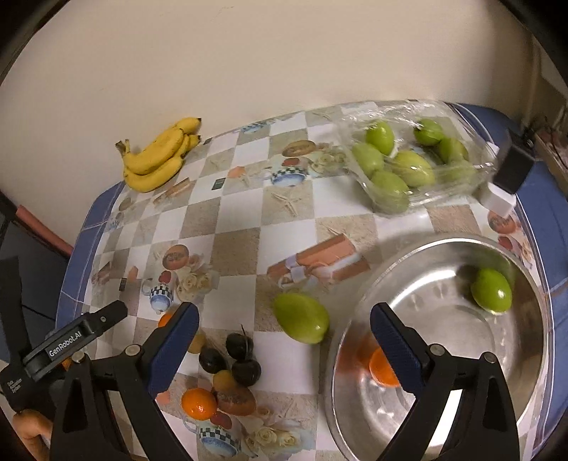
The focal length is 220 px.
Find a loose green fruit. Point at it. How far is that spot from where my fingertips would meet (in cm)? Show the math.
Where the fingertips would meet: pixel (284, 303), depth ≈ 12.9 cm
Loose green fruit: pixel (302, 317), depth ≈ 16.8 cm
Ahead = object depth - fingertip depth = 16.8 - 12.9 = 3.9 cm
Right of the fingertips ≈ 1.4 cm
Down from the fingertips ≈ 2.3 cm
Straight-line distance = √(ahead² + right² + down²) = √(3.9² + 1.4² + 2.3²) = 4.7 cm
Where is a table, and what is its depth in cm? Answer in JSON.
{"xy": [241, 248], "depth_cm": 25.9}
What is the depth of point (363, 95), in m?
0.319
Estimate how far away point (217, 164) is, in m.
0.359
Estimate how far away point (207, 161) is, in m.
0.377
